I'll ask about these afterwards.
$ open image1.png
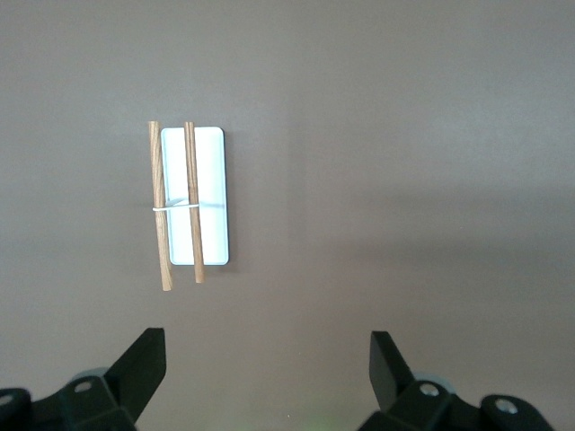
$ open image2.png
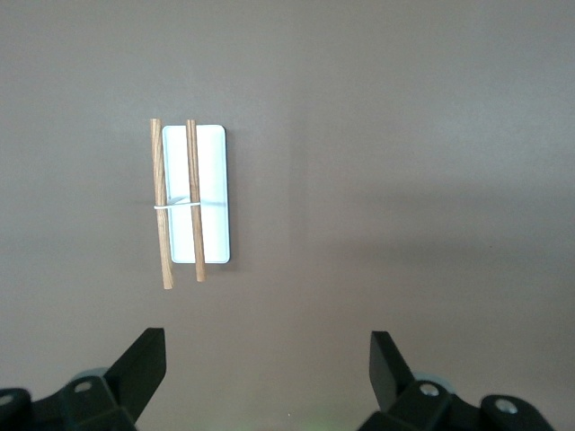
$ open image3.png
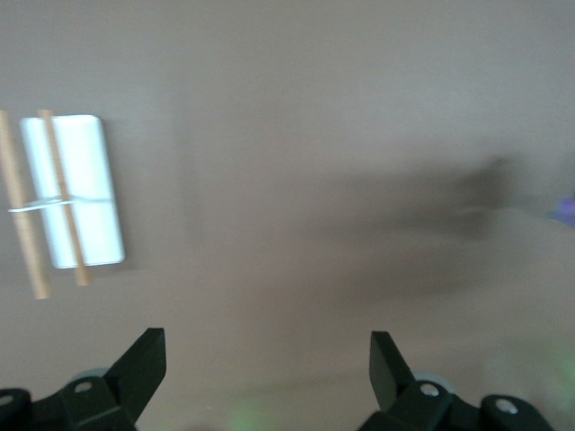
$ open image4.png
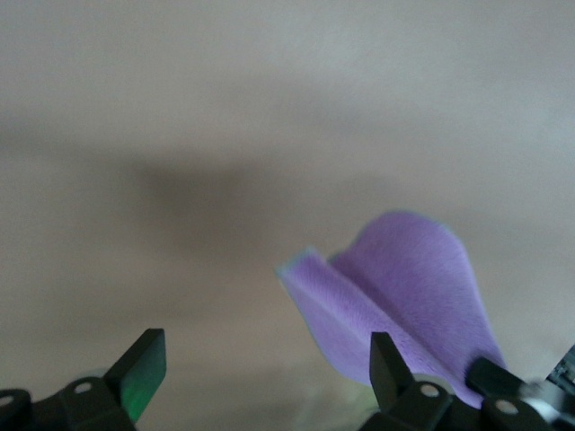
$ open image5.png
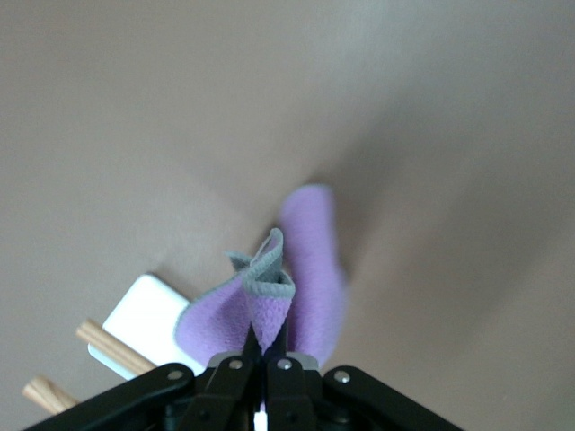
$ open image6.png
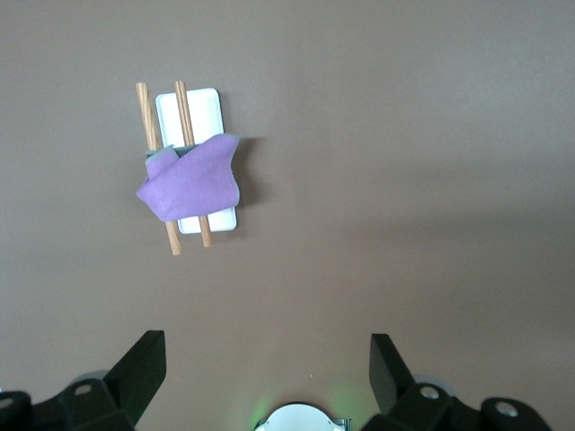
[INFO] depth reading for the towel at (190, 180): 47.9 centimeters.
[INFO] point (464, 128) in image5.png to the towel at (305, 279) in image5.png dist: 23.4 centimeters.
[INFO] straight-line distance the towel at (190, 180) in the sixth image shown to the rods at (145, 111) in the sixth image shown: 10.6 centimeters.
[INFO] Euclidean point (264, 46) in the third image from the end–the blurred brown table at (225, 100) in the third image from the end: 7.3 centimeters.
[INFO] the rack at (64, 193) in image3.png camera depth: 46.0 centimeters.
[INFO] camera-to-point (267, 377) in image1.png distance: 66.2 centimeters.
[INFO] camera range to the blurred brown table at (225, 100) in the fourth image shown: 39.2 centimeters.
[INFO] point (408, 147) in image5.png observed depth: 37.0 centimeters.
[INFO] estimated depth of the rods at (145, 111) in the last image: 45.9 centimeters.
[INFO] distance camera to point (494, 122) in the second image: 56.6 centimeters.
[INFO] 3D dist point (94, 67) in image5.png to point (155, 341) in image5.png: 28.8 centimeters.
